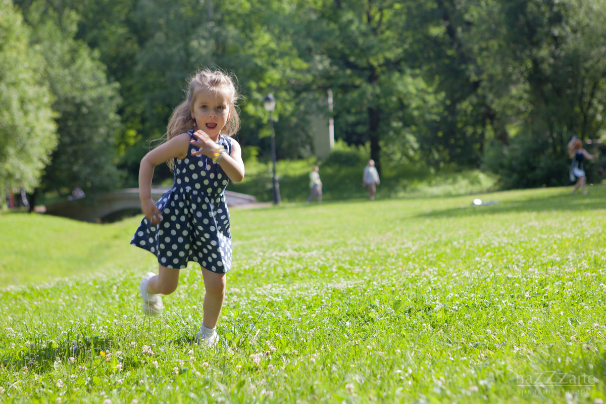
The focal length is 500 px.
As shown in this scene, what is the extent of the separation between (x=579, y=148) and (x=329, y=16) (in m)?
26.4

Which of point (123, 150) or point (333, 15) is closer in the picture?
point (333, 15)

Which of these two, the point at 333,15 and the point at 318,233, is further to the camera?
the point at 333,15

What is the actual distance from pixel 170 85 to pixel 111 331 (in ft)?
116

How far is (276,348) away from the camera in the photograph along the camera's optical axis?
12.8 feet

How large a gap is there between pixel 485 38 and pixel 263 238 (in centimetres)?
2343

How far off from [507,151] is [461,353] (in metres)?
29.0

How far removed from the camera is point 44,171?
114 ft

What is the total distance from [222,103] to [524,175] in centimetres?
2864

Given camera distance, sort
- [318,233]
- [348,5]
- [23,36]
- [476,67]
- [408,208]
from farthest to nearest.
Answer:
1. [348,5]
2. [476,67]
3. [23,36]
4. [408,208]
5. [318,233]

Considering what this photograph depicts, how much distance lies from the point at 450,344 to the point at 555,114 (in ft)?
94.8

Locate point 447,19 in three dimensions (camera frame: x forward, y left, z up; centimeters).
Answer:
(3612, -1044, 1318)

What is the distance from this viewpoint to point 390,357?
346 cm

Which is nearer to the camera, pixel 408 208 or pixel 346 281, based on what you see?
pixel 346 281

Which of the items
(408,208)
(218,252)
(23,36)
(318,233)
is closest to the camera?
(218,252)

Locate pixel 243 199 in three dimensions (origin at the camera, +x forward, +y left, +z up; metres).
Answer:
(34.59, 4.11, 0.19)

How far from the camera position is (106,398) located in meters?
3.11

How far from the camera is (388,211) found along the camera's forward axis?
2038 centimetres

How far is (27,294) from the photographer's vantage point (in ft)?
25.5

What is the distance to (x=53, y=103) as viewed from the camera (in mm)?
36125

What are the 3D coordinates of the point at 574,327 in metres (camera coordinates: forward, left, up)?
(3.69, -2.01, -0.93)

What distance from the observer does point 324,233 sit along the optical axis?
533 inches

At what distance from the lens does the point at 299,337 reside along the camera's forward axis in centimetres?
412
